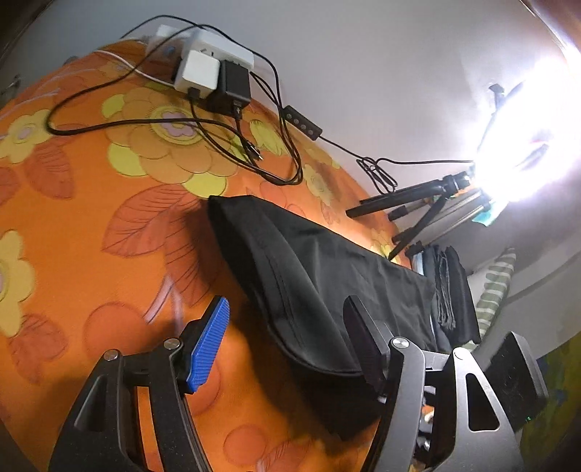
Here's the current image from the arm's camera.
Prompt: camera to the surface at (178, 114) distance pls
No need to be exact. Use a full sentence.
Response: The distance between the lens and the surface at (178, 114) is 183 mm.

Prompt: Which of these two is further from the camera: the surface at (126, 153), the surface at (220, 414)? Use a full sentence.
Response: Between the surface at (220, 414) and the surface at (126, 153), the one that lies farther from the camera is the surface at (126, 153).

Prompt: is the surface at (297, 243) nearer to camera compared to the surface at (428, 133)
(Y/N)
Response: Y

Prompt: Checking: how far is the surface at (198, 70) from my camera right now? No need to be exact. Use a full sentence.
Response: From the viewpoint of this photo, the surface at (198, 70) is 178 mm away.

Prompt: the depth at the surface at (255, 274)? No need to be exact. Use a full sentence.
Response: The camera sees the surface at (255, 274) at a depth of 146 mm.

Prompt: Length of the straight line joining the surface at (126, 153) and the surface at (255, 274)? No need to be exact. Use a full sentence.
Response: From the surface at (126, 153) to the surface at (255, 274) it is 140 mm.

Prompt: Measure how far the surface at (220, 414) and the surface at (297, 243) are from each other. No need to be exact. Use a full sentence.
Response: As the crow flies, the surface at (220, 414) to the surface at (297, 243) is 157 mm.

Prompt: Distance of the surface at (428, 133) relative to the surface at (198, 70)? No need to be exact. Use a full sentence.
Response: The actual distance between the surface at (198, 70) and the surface at (428, 133) is close to 392 mm.

